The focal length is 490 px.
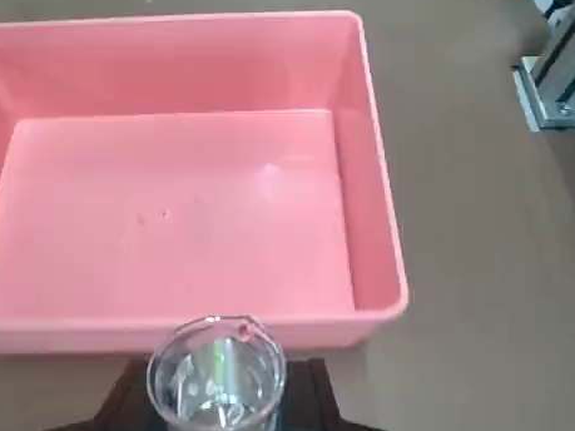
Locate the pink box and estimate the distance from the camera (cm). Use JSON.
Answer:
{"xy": [140, 330], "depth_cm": 26.8}

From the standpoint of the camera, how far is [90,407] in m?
0.327

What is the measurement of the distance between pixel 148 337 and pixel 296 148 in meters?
0.219

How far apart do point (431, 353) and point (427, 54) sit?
0.993ft

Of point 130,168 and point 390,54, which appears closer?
point 130,168

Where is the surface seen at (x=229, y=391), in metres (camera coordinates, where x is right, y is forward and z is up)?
(-0.016, 0.136, -0.050)

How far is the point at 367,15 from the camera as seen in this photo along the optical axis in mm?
527

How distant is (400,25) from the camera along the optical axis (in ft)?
1.707

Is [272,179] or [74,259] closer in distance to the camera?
[74,259]

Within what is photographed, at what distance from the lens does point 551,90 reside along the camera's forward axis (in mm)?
451

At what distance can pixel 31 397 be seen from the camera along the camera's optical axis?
1.077 ft

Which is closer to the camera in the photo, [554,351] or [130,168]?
[554,351]

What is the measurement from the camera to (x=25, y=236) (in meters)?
0.386

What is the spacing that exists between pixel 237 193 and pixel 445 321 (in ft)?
0.633

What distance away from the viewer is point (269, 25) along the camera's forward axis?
1.233 feet

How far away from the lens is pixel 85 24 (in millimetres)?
363

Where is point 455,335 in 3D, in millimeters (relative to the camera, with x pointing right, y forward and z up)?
(123, 363, -89)

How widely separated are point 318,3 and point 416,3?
10.6 cm
